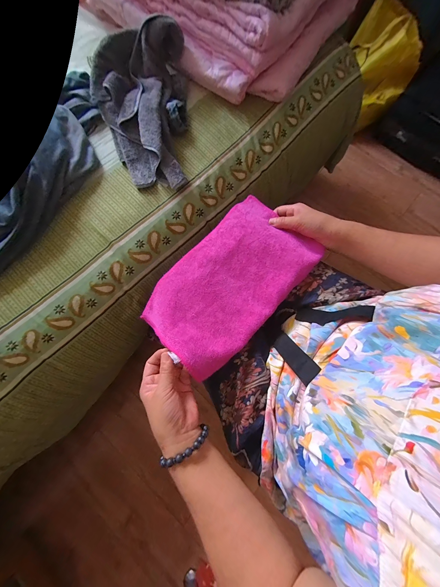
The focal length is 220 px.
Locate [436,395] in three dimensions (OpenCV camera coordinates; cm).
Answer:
(16.8, 7.9, 17.0)

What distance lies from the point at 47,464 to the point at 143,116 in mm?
1037

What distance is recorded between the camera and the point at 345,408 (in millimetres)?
219

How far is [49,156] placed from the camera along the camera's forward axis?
0.411m

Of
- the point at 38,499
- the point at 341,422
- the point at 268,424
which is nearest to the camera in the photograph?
the point at 341,422

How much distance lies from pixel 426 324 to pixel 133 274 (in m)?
0.455

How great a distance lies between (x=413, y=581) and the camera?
130 millimetres

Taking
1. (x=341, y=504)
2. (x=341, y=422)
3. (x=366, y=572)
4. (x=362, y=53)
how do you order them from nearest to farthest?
(x=366, y=572) → (x=341, y=504) → (x=341, y=422) → (x=362, y=53)

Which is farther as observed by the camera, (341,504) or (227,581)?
(227,581)

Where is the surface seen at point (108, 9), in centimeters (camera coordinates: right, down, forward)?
(-27.0, -68.7, 52.9)

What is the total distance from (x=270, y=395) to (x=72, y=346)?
0.387m

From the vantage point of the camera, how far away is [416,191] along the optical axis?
1.021 metres

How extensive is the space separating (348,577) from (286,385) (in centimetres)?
18.7

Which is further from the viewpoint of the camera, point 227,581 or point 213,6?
point 213,6

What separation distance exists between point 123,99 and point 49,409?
674 millimetres

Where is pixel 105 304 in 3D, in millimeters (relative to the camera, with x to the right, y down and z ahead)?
(-233, 23, 445)

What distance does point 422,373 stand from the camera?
20.2 centimetres

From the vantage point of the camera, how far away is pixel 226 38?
0.442 metres

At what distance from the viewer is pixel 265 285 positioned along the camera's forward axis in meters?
0.384

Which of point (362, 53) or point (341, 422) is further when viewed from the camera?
point (362, 53)

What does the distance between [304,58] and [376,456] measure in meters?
0.757

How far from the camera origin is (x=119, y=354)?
1.753ft

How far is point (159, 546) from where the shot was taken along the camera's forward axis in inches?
27.76
